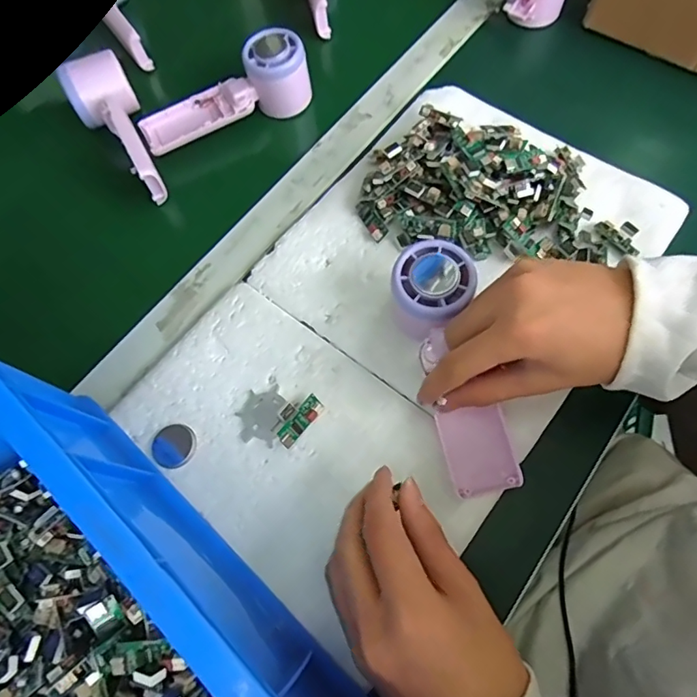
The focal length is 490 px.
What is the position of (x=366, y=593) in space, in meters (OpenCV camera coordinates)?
(0.009, 0.120, 0.242)

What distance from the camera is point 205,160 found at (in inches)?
19.09

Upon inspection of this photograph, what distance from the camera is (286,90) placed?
17.93 inches

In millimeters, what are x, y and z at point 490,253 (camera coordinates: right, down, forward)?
(112, -75, 388)

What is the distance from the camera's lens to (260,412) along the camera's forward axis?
35.0 centimetres

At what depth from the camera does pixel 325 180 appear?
44.3 centimetres

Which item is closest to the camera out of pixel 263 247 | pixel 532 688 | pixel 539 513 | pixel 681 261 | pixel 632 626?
pixel 532 688

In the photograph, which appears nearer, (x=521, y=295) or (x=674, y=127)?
(x=521, y=295)

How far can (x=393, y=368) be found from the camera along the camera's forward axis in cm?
36.3

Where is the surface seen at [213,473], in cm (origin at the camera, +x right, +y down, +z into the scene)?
(-9.2, 8.5, 33.6)

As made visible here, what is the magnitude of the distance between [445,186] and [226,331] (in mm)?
204

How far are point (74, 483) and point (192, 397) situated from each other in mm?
147

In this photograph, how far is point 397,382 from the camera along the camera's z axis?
1.180ft

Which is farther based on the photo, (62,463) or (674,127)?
(674,127)

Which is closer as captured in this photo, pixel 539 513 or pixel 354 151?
pixel 354 151

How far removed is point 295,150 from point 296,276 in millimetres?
194

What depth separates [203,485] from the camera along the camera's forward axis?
0.33 metres

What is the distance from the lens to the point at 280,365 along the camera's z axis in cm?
36.4

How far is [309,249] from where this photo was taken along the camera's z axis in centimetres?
40.3

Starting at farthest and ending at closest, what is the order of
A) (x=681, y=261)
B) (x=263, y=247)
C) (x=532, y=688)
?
(x=263, y=247) → (x=681, y=261) → (x=532, y=688)

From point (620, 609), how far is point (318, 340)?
0.989ft

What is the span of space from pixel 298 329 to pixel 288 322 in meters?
0.01

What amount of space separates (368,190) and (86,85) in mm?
281
